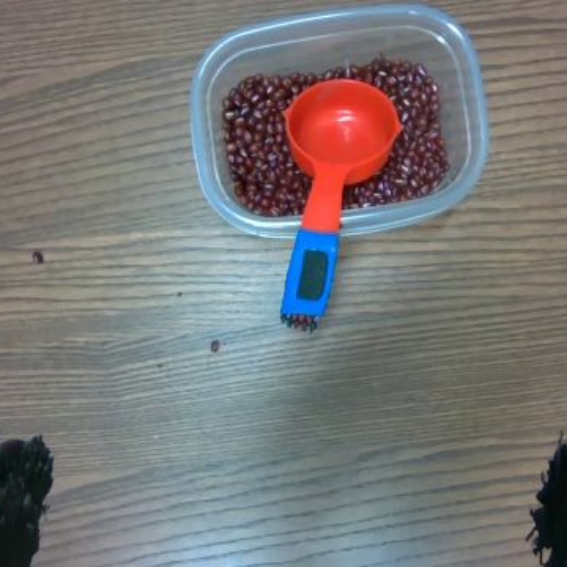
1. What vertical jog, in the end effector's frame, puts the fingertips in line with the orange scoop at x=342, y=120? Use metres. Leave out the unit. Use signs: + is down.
-0.031
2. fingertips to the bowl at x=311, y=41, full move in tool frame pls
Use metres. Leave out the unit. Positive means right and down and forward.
(0.004, -0.075, 0.247)
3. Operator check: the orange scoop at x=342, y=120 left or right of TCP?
right
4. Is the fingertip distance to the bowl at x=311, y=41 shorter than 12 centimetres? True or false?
False
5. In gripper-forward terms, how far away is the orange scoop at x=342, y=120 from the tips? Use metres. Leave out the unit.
0.255
